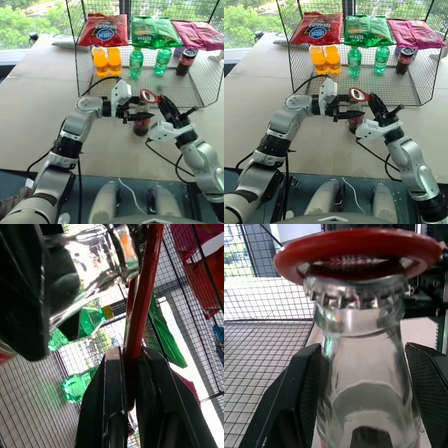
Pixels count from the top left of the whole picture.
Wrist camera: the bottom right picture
How do point (276, 392) and point (314, 336) compare, which is closer to the camera? -> point (276, 392)
How do point (433, 381) and point (232, 392) compare, which is closer to the camera? -> point (433, 381)
How do point (436, 444) and point (279, 345) compare, which is closer to the camera? -> point (436, 444)
Find the distance between point (433, 381) and point (224, 367). (Unit: cm) Just the number. -> 30.1
